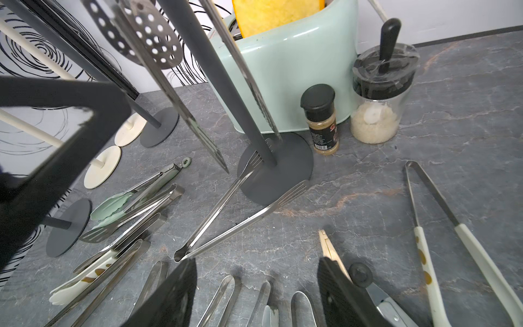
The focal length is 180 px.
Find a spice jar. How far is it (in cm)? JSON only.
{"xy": [318, 96], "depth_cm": 22.4}
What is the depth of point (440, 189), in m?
0.222
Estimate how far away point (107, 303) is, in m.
0.325
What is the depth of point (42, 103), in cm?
7.0
